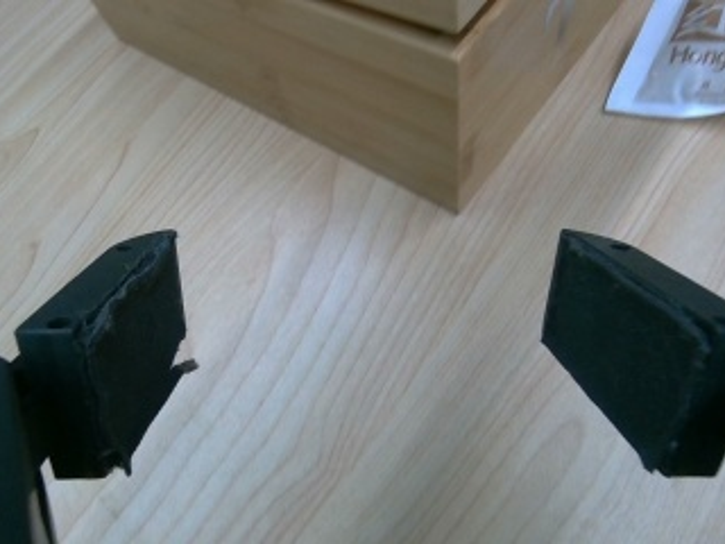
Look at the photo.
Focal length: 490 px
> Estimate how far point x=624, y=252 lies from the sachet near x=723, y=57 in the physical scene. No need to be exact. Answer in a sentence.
Measured point to point, the sachet near x=723, y=57 and point x=624, y=252 are 15 centimetres apart.
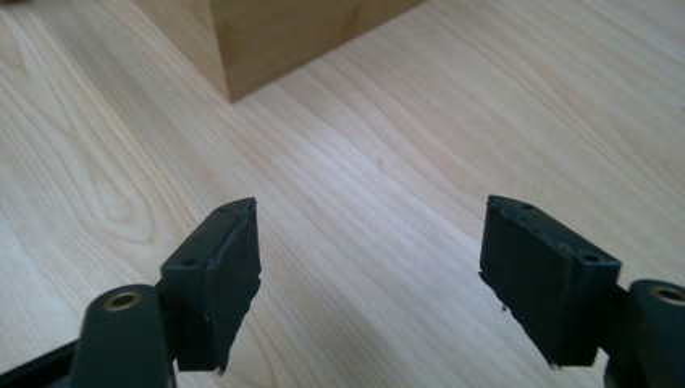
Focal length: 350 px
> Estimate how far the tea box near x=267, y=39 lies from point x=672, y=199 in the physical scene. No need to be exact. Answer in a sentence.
Measured point to point, point x=672, y=199 and the tea box near x=267, y=39 are 23 centimetres apart.
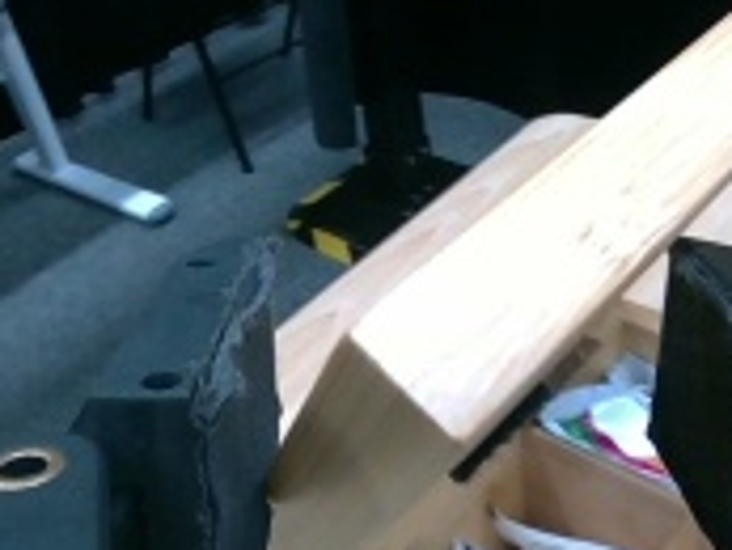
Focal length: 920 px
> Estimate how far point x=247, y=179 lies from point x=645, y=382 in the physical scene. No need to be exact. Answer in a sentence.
Measured point to point, point x=645, y=382 and point x=247, y=179 are 171 centimetres apart.
